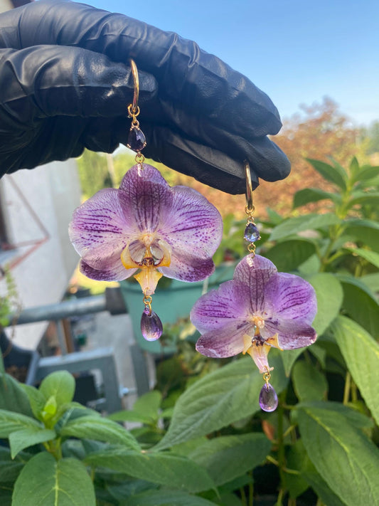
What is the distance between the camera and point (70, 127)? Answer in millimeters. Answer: 273
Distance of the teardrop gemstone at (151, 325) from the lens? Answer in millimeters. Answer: 209
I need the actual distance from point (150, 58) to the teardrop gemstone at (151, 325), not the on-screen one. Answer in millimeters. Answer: 103
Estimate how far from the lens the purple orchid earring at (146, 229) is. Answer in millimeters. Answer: 212
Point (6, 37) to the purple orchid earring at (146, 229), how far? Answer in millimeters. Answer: 118
